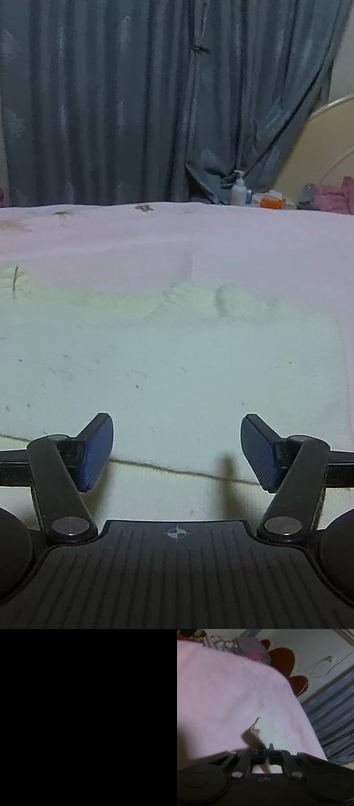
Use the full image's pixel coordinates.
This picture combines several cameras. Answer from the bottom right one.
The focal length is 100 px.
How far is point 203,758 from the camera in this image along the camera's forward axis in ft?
0.268

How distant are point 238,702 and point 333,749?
65.93 inches

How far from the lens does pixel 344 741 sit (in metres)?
1.186

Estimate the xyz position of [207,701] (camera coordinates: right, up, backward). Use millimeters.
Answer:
(-75, 22, -114)

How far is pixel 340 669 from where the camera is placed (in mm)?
1113

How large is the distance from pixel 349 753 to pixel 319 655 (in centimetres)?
166.5

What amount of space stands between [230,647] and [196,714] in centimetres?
140.2

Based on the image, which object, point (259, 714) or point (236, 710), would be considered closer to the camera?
point (236, 710)

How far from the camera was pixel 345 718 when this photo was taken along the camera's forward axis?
3.745ft

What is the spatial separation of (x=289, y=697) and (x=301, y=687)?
1.277 m

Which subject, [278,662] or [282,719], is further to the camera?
[278,662]

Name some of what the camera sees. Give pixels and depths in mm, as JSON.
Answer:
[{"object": "pale green garment", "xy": [268, 732], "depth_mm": 159}]

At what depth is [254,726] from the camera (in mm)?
150

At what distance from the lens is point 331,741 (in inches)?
50.65

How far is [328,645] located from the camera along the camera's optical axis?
109.1 centimetres

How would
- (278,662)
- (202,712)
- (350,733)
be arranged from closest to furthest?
(202,712) → (350,733) → (278,662)

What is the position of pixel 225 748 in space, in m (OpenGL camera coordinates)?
(-0.046, -0.035, -0.106)

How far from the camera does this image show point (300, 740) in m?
0.247
